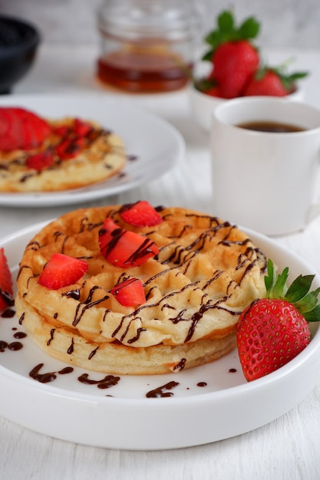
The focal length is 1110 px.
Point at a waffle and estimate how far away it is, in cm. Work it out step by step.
Location: (172, 293)
Edge pixels: (15, 304), (262, 281)
Apparent span = sqrt((262 - 15)**2 + (304 - 281)**2) = 248 px
True span ~ 12.5 cm
Depth = focal length * true span / apparent span = 1110 * 12.5 / 248 = 55.9 cm
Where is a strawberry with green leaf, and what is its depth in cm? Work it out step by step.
Location: (232, 54)
Edge pixels: (227, 97), (232, 13)
Apparent span = sqrt((232 - 227)**2 + (97 - 13)**2) = 84 px
True span ~ 6.0 cm
Depth = focal length * true span / apparent span = 1110 * 6.0 / 84 = 79.3 cm
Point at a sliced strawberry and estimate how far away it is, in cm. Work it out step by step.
Location: (124, 245)
Edge pixels: (99, 235), (153, 256)
Apparent span = sqrt((153 - 99)**2 + (256 - 235)**2) = 58 px
True span ~ 3.1 cm
Depth = focal length * true span / apparent span = 1110 * 3.1 / 58 = 59.3 cm
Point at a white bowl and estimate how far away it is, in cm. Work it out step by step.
Location: (213, 102)
Edge pixels: (192, 108), (304, 94)
Apparent span = sqrt((304 - 192)**2 + (108 - 94)**2) = 113 px
True span ~ 8.1 cm
Depth = focal length * true span / apparent span = 1110 * 8.1 / 113 = 79.6 cm
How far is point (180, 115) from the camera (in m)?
0.859
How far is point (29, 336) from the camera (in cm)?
57.5
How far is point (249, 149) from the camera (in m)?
0.662
